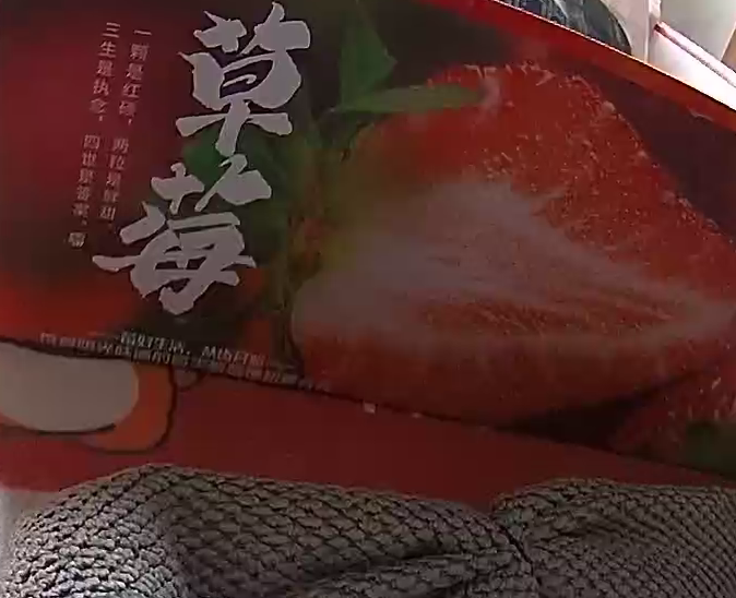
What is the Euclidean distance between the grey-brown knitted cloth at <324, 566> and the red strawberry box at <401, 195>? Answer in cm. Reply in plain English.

~9.7 cm

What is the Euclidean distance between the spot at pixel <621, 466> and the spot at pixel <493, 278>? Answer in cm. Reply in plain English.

~9.7 cm

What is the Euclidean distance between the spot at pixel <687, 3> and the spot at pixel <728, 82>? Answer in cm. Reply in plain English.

~50.8 cm

